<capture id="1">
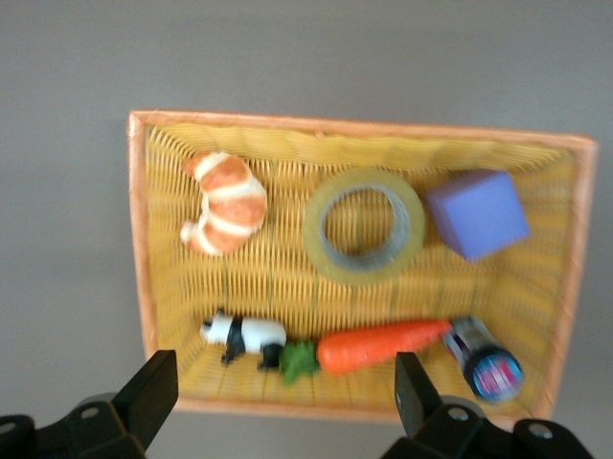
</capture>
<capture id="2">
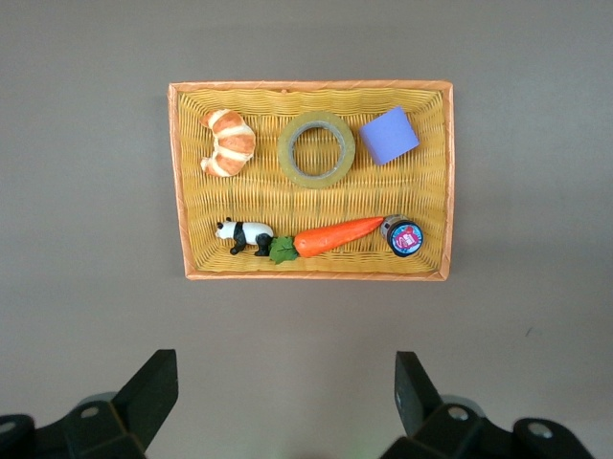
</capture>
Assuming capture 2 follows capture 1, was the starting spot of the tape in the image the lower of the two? yes
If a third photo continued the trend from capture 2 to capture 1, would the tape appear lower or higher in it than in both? lower
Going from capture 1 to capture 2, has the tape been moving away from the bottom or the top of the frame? the bottom
